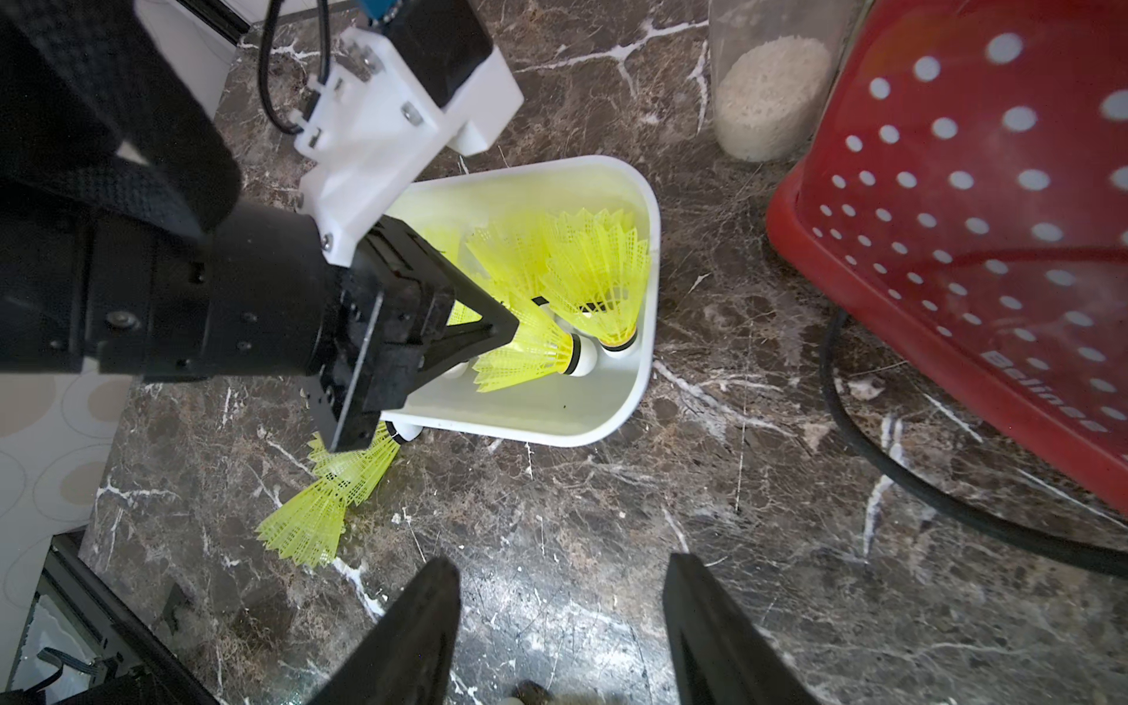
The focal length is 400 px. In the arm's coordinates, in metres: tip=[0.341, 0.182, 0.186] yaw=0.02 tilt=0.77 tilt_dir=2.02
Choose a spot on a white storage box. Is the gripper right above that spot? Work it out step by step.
White storage box: pixel (634, 403)
Spot straight below the gripper: (665, 494)
Offset right in the picture ≈ -0.004 m
Offset up in the picture ≈ 0.049 m
Picture right, in the arm's axes = (cos(yaw), sin(yaw)) = (cos(0.02), sin(0.02)) = (1.000, 0.020)
Picture up, in the arm's axes = (-sin(yaw), cos(yaw)) = (-0.020, 1.000)
Move = offset right × picture right + offset up × picture up = -0.004 × (1.000, 0.020) + 0.049 × (-0.020, 1.000) = (-0.005, 0.049) m
Goal = tip + move = (0.341, 0.182) + (-0.005, 0.049) = (0.336, 0.231) m
Distance to move = √((-0.005)² + 0.049²) = 0.049 m
Lined up (within 0.02 m)? 0.049 ≥ 0.02, so no
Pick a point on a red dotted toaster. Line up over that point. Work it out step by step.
Red dotted toaster: pixel (976, 244)
Spot straight below the gripper: (665, 494)
Offset right in the picture ≈ 0.119 m
Offset up in the picture ≈ 0.090 m
Picture right, in the arm's axes = (cos(yaw), sin(yaw)) = (cos(0.02), sin(0.02)) = (1.000, 0.020)
Picture up, in the arm's axes = (-sin(yaw), cos(yaw)) = (-0.020, 1.000)
Move = offset right × picture right + offset up × picture up = 0.119 × (1.000, 0.020) + 0.090 × (-0.020, 1.000) = (0.117, 0.092) m
Goal = tip + move = (0.341, 0.182) + (0.117, 0.092) = (0.458, 0.274) m
Distance to move = √(0.117² + 0.092²) = 0.149 m
Already lined up (within 0.02 m)? 0.149 ≥ 0.02, so no
